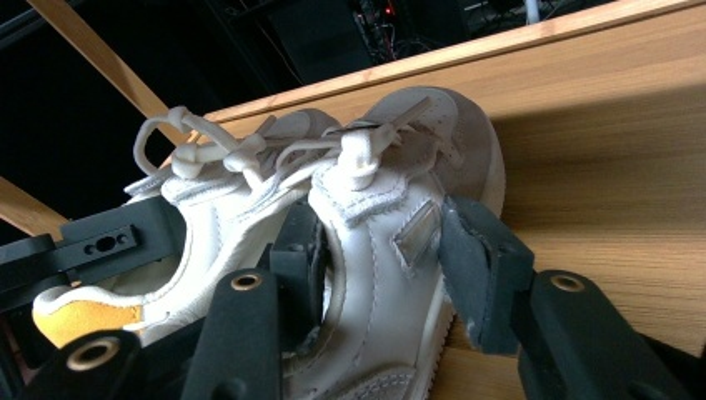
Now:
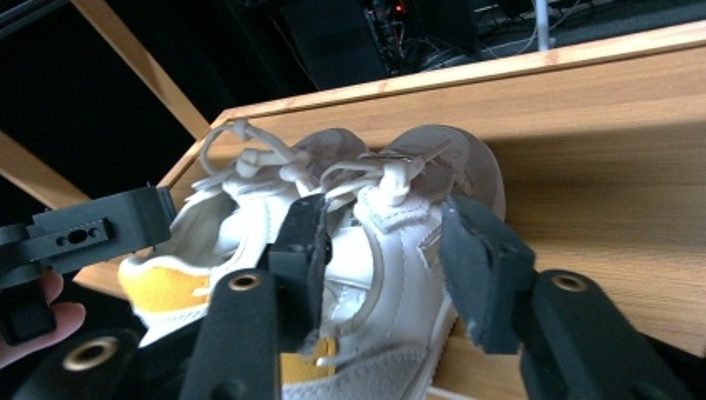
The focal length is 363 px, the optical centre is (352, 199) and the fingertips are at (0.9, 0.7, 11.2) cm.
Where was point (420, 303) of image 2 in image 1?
[399, 313]
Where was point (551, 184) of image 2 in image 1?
[557, 162]
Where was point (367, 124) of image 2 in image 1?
[351, 115]
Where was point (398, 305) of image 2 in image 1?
[369, 320]
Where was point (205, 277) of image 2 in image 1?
[137, 307]
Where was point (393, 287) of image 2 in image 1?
[361, 298]
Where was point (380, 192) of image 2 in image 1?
[339, 172]
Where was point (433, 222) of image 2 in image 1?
[412, 206]
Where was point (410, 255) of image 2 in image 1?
[382, 254]
